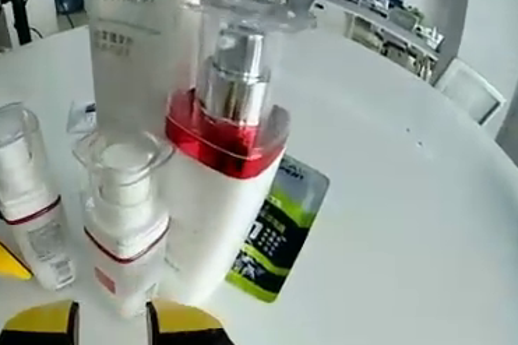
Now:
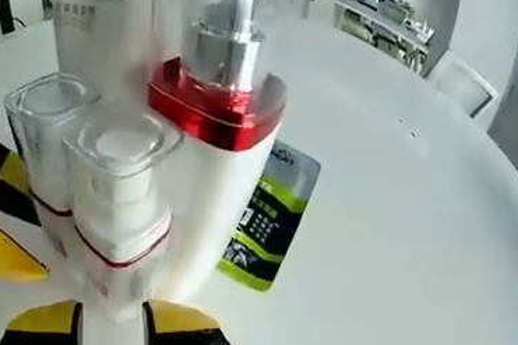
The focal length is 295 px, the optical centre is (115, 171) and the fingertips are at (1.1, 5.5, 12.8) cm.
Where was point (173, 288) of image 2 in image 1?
[182, 294]
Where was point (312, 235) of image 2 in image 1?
[319, 247]
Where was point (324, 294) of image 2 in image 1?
[328, 303]
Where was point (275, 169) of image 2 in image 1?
[285, 184]
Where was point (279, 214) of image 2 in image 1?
[287, 229]
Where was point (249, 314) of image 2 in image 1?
[255, 322]
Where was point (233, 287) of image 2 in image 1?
[241, 297]
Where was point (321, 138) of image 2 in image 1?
[329, 153]
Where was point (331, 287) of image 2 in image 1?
[335, 296]
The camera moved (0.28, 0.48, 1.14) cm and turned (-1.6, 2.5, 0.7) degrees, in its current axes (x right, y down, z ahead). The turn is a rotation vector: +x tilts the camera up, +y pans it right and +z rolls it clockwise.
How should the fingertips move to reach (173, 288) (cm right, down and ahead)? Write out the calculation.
Same point in image 1: (182, 294)
Lens distortion: too large to triangulate
Depth ≈ 13.7 cm
Right of the camera ≈ 2.9 cm
Down from the camera ≈ 5.8 cm
From the fingertips = (right, down, depth) - fingertips = (2.9, 5.8, 13.7) - (1.1, 5.5, 12.8) = (1.8, 0.3, 0.9) cm
Would closing now pinch that exact spot? maybe
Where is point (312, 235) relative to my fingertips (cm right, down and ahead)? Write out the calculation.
Same point in image 1: (319, 247)
Lens distortion: too large to triangulate
Depth ≈ 18.1 cm
Right of the camera ≈ 14.7 cm
Down from the camera ≈ 4.8 cm
From the fingertips = (right, down, depth) - fingertips = (14.7, 4.8, 18.1) - (1.1, 5.5, 12.8) = (13.6, -0.7, 5.3) cm
Would closing now pinch that exact spot? no
